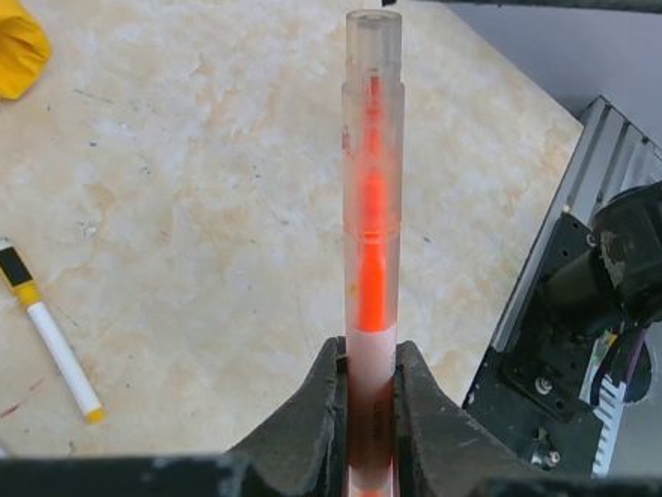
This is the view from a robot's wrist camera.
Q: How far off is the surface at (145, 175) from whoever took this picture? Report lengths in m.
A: around 0.398 m
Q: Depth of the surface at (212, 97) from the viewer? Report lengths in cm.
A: around 45.0 cm
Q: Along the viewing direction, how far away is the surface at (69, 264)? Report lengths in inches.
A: around 13.8 in
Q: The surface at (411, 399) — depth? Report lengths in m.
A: around 0.101 m
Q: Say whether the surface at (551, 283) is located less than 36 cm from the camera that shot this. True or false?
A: false
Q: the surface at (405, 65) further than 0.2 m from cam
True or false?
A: true
